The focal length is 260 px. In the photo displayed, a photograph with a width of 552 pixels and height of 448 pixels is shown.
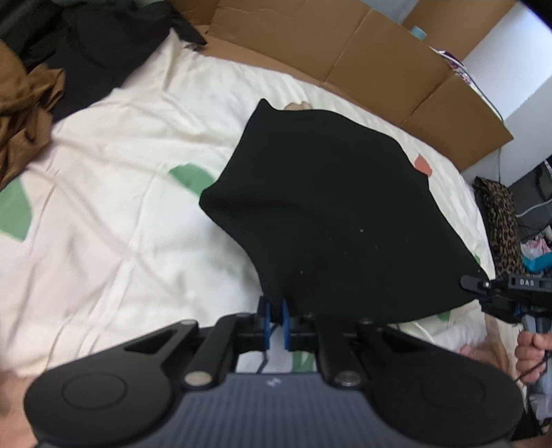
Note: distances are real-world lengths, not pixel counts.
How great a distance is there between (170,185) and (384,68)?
49.2 centimetres

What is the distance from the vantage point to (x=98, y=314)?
15.4 cm

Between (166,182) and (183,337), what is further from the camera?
(166,182)

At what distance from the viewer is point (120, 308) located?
164mm

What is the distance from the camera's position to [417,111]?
18.24 inches

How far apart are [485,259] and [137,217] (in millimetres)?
590

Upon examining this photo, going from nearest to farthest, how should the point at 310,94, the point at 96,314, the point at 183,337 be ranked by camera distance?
the point at 183,337 → the point at 96,314 → the point at 310,94

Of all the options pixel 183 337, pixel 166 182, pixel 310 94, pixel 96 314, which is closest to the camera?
pixel 183 337

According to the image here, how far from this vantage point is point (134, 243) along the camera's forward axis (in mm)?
188

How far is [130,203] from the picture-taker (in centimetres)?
19.8

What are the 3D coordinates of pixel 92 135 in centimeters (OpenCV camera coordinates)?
(-19.2, -10.9, 20.0)

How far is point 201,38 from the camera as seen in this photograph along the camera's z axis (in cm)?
35.9

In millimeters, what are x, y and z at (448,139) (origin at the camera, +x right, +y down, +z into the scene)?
(431, -249, 488)

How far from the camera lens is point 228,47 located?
41.7cm

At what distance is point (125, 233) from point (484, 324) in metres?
0.535

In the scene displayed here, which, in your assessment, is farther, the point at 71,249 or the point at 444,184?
the point at 444,184

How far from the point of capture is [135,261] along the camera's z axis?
184 mm

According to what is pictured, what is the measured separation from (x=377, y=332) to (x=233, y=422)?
0.061 meters

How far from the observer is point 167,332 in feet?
0.271

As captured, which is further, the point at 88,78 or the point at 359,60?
the point at 359,60

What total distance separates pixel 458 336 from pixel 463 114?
19.75 inches

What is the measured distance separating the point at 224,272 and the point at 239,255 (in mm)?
21

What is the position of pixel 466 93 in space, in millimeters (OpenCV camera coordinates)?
(436, -334, 381)
